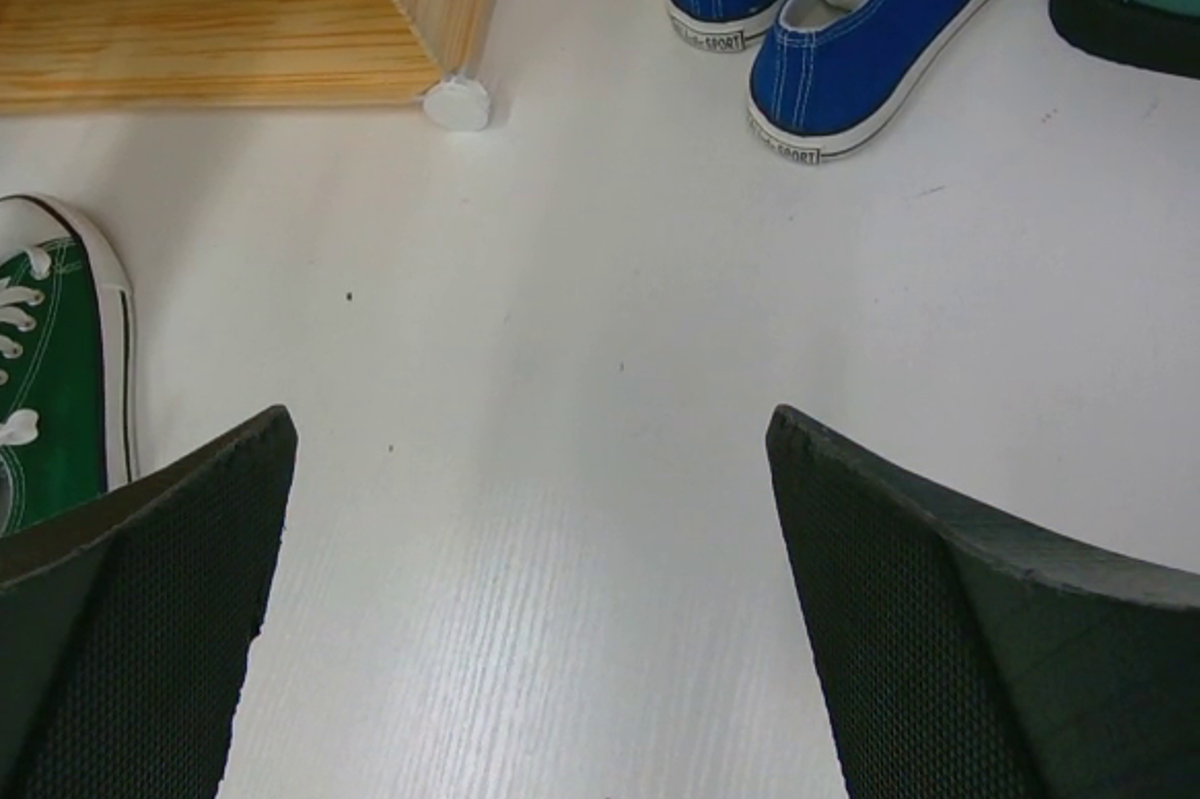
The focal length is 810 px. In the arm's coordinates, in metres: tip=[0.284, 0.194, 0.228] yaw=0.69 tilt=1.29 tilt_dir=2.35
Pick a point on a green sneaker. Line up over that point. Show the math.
Green sneaker: pixel (27, 355)
Going straight down, the gripper lands at: (674, 563)
Gap right in the picture ≈ -0.319 m
Gap up in the picture ≈ 0.108 m
Picture right, in the arm's axes = (cos(yaw), sin(yaw)) = (cos(0.69), sin(0.69)) = (0.771, 0.637)
Picture up, in the arm's axes = (-sin(yaw), cos(yaw)) = (-0.637, 0.771)
Move = gap right × picture right + gap up × picture up = -0.319 × (0.771, 0.637) + 0.108 × (-0.637, 0.771) = (-0.315, -0.120) m
New position = tip + move = (0.284, 0.194) + (-0.315, -0.120) = (-0.031, 0.074) m
Length of the move = √((-0.315)² + (-0.120)²) = 0.337 m
Lined up to begin with (within 0.02 m)? 0.337 ≥ 0.02, so no
